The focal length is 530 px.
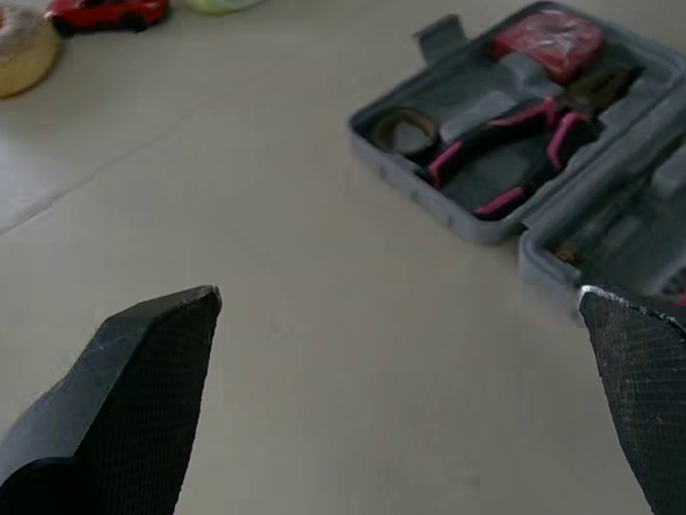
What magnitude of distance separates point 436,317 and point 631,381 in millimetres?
170

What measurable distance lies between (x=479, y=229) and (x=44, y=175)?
0.268m

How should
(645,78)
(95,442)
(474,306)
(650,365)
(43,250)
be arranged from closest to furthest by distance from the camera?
(95,442), (650,365), (474,306), (43,250), (645,78)

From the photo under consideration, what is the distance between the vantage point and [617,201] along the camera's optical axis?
27.4cm

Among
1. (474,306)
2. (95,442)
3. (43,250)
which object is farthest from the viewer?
(43,250)

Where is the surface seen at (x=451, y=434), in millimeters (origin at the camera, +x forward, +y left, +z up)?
(223, -46, -75)

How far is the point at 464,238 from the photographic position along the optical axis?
11.05 inches

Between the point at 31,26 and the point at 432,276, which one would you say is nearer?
the point at 432,276

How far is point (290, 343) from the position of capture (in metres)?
0.253

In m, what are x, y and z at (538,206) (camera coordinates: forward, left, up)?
(0.268, -0.100, 0.026)

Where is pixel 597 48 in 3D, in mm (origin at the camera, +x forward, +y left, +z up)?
(341, -167, 137)

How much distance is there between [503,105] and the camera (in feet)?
1.051

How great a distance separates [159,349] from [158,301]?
15 millimetres

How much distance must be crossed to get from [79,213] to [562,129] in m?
0.285

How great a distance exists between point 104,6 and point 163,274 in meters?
0.272

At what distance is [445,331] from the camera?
0.251 m

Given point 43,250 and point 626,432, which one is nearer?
point 626,432

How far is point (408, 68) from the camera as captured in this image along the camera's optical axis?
1.216ft

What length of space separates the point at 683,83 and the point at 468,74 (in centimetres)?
13.1

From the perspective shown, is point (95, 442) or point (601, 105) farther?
point (601, 105)

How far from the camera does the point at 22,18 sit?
383 mm

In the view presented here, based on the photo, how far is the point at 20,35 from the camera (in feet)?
1.234

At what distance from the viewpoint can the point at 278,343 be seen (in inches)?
9.97
